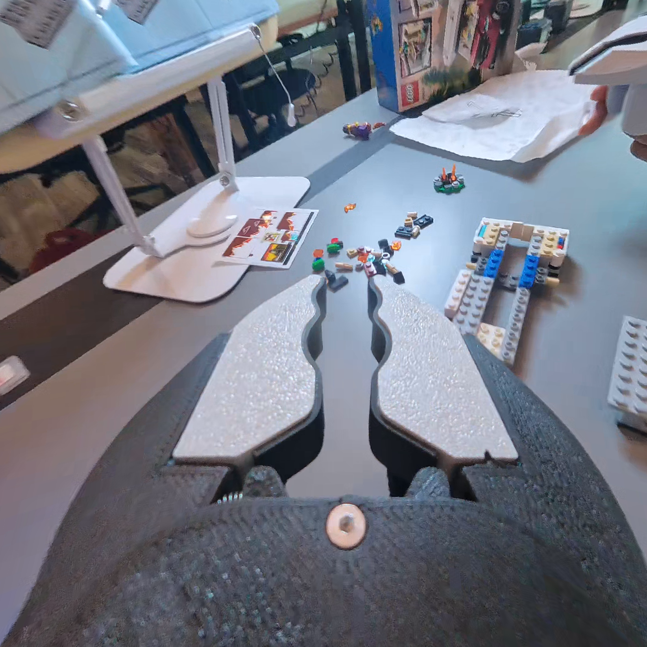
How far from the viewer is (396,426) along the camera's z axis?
0.229ft

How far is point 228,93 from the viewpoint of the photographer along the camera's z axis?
1365mm

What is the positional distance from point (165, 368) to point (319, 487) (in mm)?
157

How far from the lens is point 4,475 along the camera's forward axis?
0.798 feet

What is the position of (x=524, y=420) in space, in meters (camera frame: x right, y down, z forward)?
(0.044, 0.021, 0.069)

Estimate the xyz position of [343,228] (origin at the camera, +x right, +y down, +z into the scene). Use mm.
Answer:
(22, -101, 336)

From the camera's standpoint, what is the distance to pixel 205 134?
2805mm

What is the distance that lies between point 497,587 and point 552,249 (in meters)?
0.250

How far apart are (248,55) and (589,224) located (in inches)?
13.58

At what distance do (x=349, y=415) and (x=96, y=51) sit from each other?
0.917 ft

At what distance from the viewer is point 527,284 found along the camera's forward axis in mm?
216

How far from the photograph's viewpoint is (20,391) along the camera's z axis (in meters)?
0.292

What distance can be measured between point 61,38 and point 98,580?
28.0cm

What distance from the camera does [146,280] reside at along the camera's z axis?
349 mm

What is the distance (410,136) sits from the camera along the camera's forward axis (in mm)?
415

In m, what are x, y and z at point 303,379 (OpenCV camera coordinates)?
(-0.004, 0.013, 0.082)

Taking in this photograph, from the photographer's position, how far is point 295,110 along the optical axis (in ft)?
7.299
